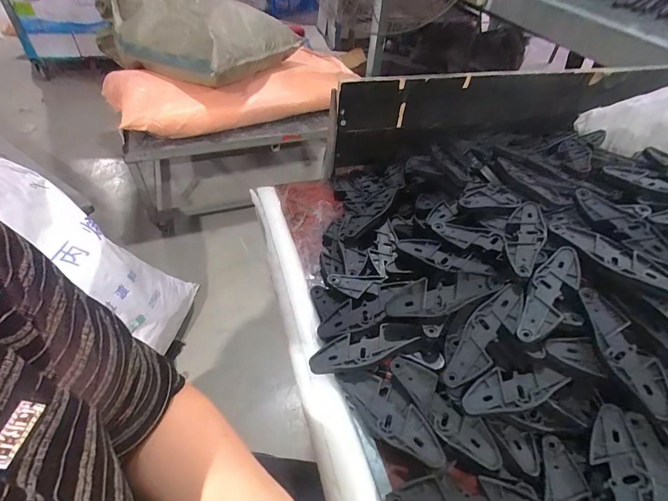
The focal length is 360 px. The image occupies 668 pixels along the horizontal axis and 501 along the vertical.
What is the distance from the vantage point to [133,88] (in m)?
1.246

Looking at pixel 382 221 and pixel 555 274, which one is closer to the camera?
pixel 555 274

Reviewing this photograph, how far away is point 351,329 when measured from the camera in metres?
0.396

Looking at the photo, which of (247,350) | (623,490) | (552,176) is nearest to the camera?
(623,490)

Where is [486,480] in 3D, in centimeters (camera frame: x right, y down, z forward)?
(13.1, 19.8, 30.9)

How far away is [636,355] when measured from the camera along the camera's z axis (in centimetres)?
33.0

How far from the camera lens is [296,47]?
1420 millimetres

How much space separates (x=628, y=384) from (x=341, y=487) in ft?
0.876

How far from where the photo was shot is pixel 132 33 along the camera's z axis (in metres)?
1.311

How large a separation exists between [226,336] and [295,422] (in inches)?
13.64

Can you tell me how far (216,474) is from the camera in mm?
261

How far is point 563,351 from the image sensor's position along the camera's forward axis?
34.9cm

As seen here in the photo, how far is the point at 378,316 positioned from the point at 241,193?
1.281m

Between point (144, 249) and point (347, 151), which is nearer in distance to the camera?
point (347, 151)

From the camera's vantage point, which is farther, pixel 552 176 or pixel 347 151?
pixel 347 151

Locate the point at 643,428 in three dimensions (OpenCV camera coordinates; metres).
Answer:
(0.273, 0.157, 0.317)

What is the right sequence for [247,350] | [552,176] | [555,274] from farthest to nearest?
[247,350] → [552,176] → [555,274]

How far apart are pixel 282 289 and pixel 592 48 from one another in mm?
997

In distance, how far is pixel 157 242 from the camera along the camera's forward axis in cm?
143.6

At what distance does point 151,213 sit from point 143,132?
1.192 ft

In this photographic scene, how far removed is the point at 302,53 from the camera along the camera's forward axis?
4.897 ft

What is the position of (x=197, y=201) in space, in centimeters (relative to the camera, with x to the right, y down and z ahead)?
(-60.5, -21.7, 159.6)

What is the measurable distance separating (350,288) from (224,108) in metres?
1.073
